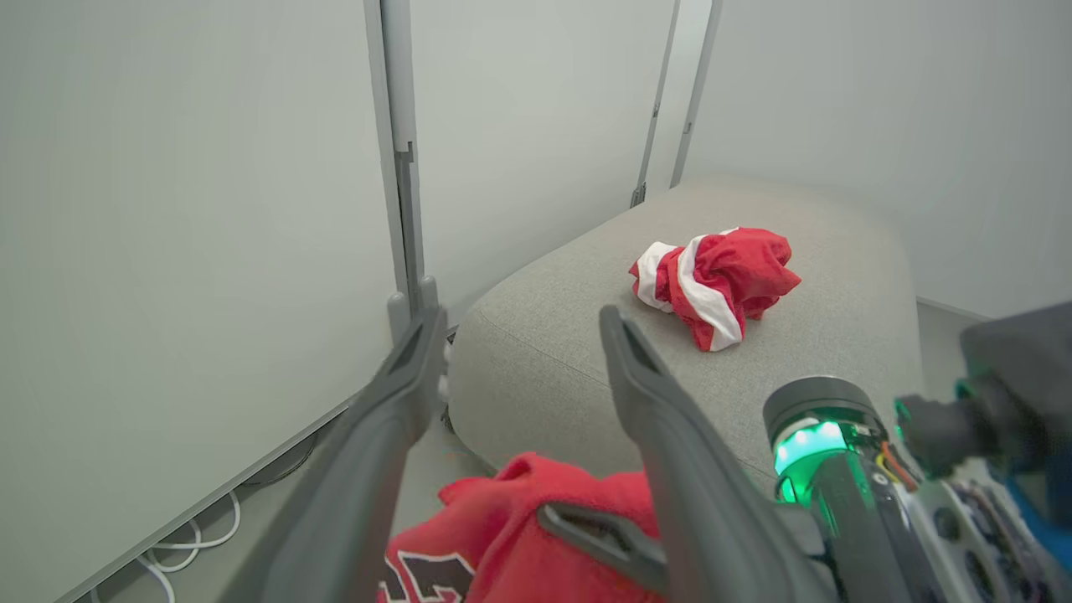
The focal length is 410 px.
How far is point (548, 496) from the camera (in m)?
0.122
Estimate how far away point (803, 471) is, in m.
0.141
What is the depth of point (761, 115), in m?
1.244
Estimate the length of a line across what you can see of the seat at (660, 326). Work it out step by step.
Real size ≈ 59.3 cm
Endpoints: (469, 307), (920, 352)
Size in the image = √((920 - 469)² + (352 - 307)²) = 453 px
